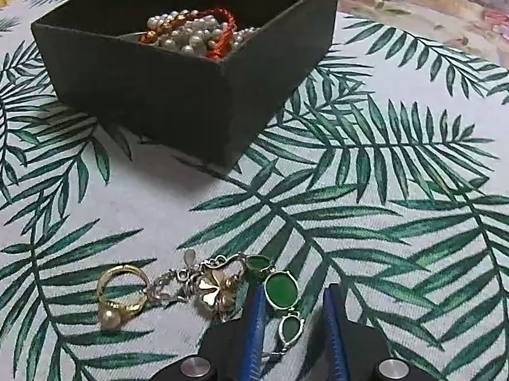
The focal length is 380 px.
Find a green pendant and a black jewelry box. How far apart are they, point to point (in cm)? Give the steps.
Green pendant: pixel (280, 286), depth ≈ 13.4 cm
Black jewelry box: pixel (202, 106), depth ≈ 14.0 cm
Gap in the image plane ≈ 7.4 cm
Depth gap = 14.0 − 13.4 = 0.6 cm
Distance = √(gap in the image plane² + depth gap²) = √(7.4² + 0.6²) = 7.4 cm
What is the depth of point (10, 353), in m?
0.106
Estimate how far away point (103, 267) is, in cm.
13.3
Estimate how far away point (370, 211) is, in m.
0.158
